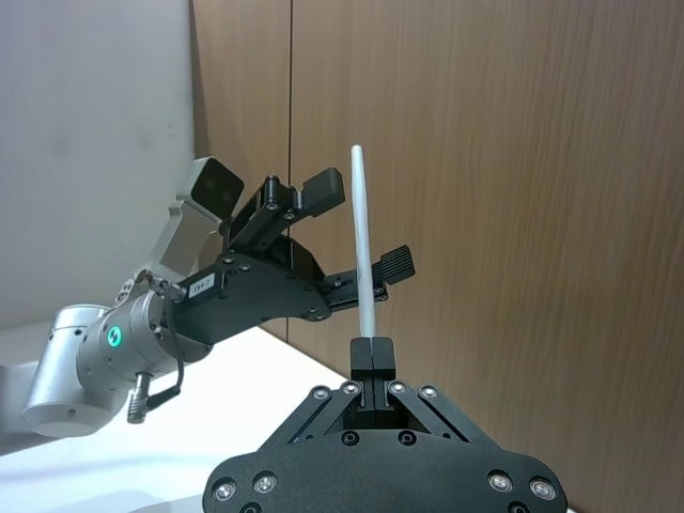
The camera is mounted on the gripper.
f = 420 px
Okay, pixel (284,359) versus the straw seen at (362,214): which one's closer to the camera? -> straw seen at (362,214)
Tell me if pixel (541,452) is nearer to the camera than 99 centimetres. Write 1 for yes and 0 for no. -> 1
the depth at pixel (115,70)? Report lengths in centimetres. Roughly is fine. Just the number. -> 80
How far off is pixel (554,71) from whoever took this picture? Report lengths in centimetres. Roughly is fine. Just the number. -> 38
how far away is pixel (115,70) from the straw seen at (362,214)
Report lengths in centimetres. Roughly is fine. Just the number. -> 83
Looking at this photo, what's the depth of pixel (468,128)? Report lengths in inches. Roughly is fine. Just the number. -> 18
